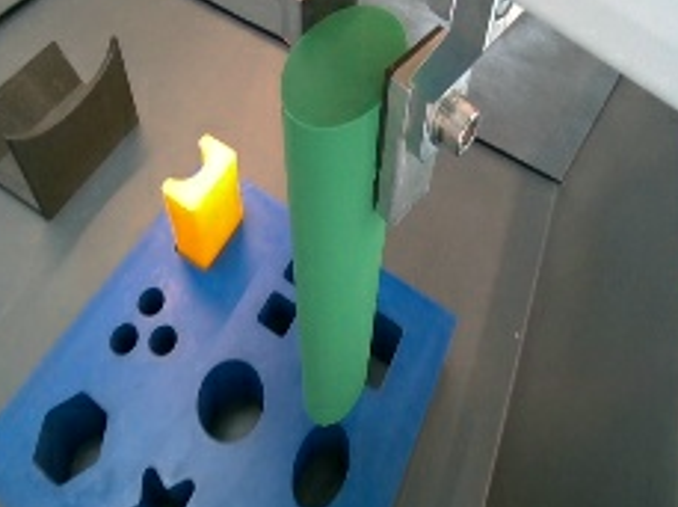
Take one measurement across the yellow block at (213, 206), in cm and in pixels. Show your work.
Physical size ≈ 6.1 cm
Endpoints: (174, 178), (239, 225)
Size in the image = sqrt((239 - 174)^2 + (225 - 178)^2) = 80 px
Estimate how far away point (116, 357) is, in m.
0.310
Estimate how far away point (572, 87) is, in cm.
46.1
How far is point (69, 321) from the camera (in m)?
0.376
